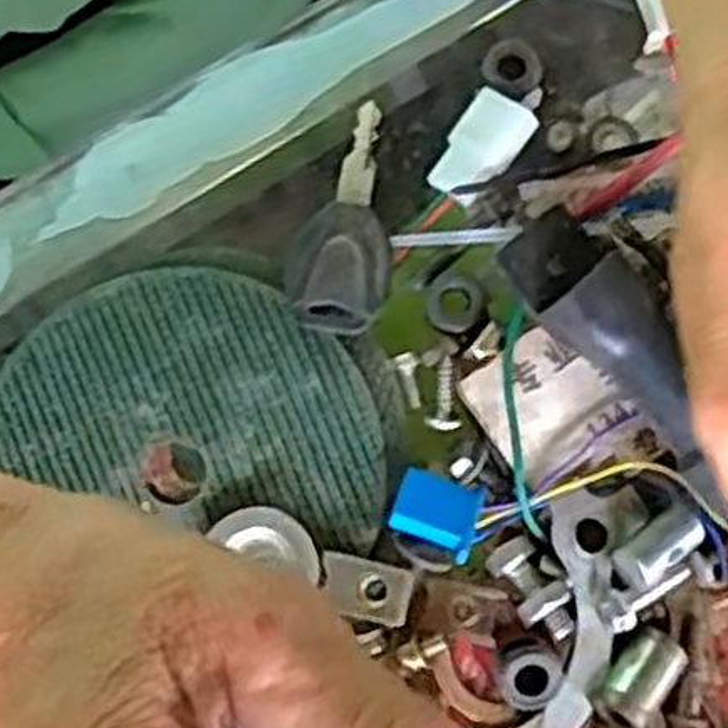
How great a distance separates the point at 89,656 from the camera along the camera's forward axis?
184 millimetres

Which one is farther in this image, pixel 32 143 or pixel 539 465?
pixel 32 143

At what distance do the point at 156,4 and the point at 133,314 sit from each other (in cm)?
17.3

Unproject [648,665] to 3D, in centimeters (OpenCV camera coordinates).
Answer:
(6.8, 7.2, 27.9)

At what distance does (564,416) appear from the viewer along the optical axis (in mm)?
293

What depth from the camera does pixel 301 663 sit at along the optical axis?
180 mm

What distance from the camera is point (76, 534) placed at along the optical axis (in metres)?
0.204

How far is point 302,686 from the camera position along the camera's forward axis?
178 mm

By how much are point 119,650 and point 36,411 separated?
0.129 m

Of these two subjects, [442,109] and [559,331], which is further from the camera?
[442,109]

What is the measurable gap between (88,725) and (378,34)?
0.208 metres

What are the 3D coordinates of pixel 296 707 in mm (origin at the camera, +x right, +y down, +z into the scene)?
(-10, 52, 178)

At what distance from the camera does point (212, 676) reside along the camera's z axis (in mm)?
185

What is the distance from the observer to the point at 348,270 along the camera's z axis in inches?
11.61

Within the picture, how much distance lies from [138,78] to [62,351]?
0.543 feet

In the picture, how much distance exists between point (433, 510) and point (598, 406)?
0.165 ft

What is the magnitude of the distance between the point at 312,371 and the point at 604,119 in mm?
105

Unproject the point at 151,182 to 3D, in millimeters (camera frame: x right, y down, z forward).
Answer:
(-59, -51, 315)

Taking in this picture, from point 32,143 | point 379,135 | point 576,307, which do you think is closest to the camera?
point 576,307

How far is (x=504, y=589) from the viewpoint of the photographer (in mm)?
289

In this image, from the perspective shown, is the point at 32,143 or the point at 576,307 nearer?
the point at 576,307

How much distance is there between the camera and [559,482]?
0.948ft

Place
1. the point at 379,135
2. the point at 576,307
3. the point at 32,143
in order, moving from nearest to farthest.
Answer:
the point at 576,307
the point at 379,135
the point at 32,143
